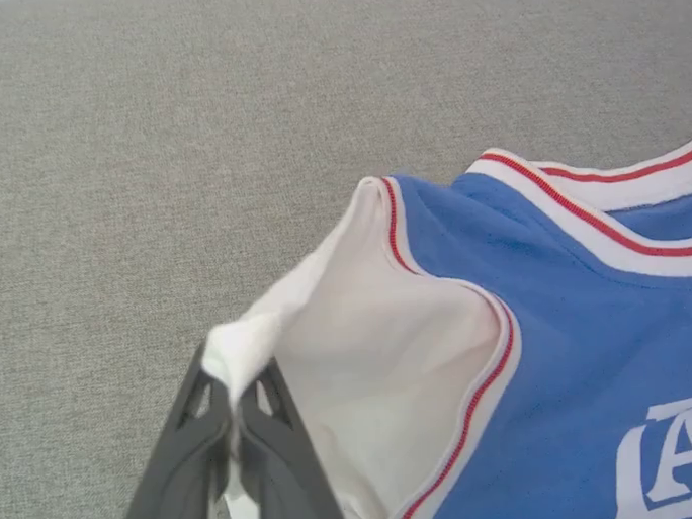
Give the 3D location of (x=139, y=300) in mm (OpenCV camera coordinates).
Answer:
(-88, 18, 201)

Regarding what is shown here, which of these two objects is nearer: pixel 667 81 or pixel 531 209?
pixel 531 209

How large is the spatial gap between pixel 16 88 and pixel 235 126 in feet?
0.451

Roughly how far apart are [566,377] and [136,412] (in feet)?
0.537

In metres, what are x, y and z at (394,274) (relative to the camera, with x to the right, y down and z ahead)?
(0.016, 0.006, 0.186)

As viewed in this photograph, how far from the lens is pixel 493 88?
301mm

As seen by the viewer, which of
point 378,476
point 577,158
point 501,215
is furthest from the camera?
point 577,158

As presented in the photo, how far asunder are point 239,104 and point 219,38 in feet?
0.219

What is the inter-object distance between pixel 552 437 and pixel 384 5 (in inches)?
11.10

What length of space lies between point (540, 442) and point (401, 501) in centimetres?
5.9

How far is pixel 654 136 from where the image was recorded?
296 millimetres

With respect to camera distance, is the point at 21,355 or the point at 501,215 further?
the point at 501,215

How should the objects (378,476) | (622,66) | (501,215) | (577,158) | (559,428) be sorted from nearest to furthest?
(378,476) → (559,428) → (501,215) → (577,158) → (622,66)

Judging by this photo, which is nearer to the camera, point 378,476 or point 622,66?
point 378,476

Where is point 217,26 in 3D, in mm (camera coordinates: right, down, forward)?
(-83, -150, 314)

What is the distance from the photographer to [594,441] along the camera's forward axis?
0.639ft

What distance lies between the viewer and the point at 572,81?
12.35 inches

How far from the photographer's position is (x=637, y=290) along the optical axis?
0.231 meters

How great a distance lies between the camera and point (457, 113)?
0.936ft

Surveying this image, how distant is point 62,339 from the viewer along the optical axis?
0.618ft

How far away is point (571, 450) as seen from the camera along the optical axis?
0.191m

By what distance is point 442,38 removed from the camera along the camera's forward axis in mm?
325

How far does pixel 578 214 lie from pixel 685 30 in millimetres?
212
